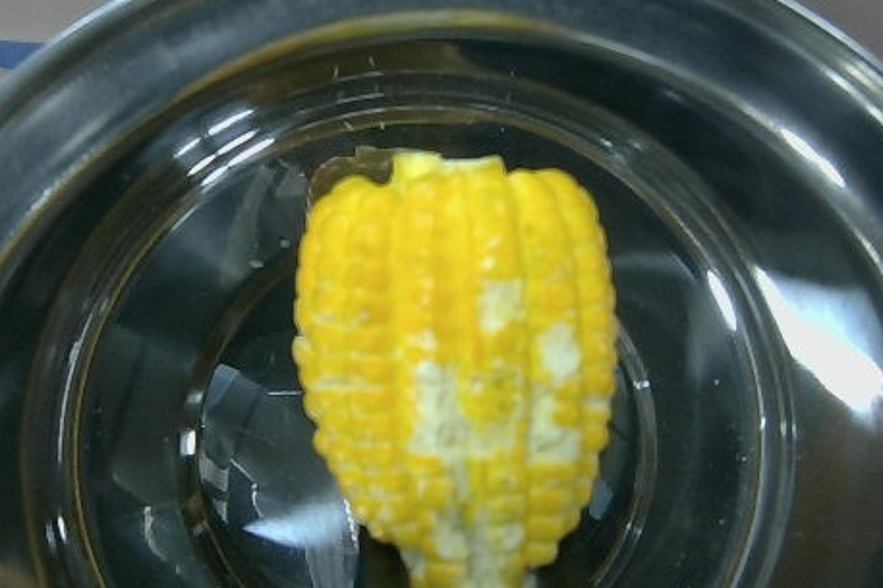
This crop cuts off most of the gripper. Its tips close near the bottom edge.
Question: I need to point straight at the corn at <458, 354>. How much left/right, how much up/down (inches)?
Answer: left by 0.1 inches and up by 1.8 inches

